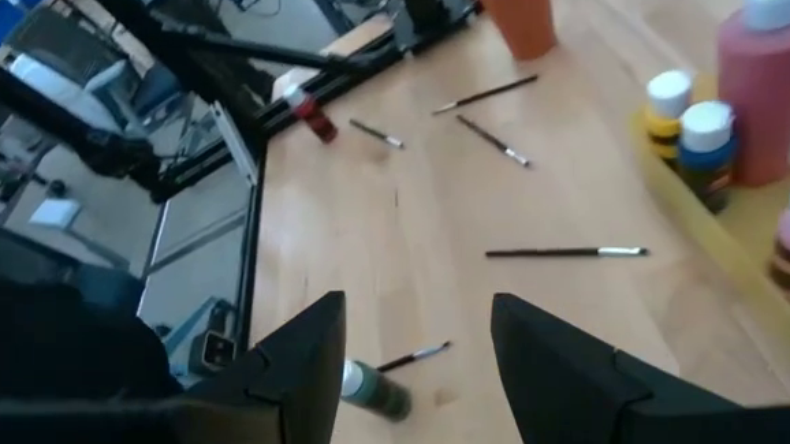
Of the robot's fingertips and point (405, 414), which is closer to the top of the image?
the robot's fingertips
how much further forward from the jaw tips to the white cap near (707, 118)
0.202 m
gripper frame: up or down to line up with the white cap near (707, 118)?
up
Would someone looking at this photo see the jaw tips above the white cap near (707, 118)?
no
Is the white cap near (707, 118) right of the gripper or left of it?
right
